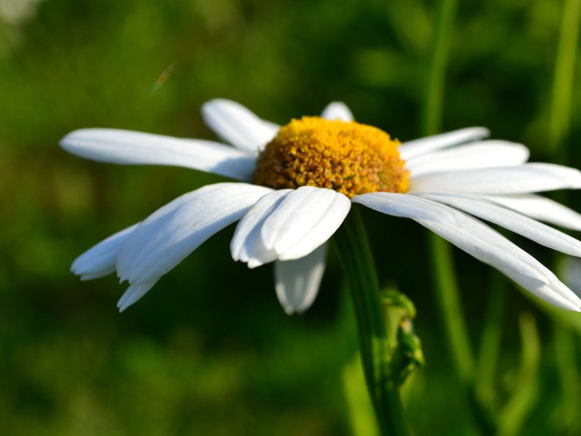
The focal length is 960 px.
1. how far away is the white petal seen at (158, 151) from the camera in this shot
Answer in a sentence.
It's roughly 10.6 cm from the lens.
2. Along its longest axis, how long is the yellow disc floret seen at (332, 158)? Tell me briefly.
Somewhere around 1.6 cm.
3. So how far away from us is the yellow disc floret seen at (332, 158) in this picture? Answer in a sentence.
It's 10.2 cm away.
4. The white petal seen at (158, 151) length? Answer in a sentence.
That's around 2.2 cm.
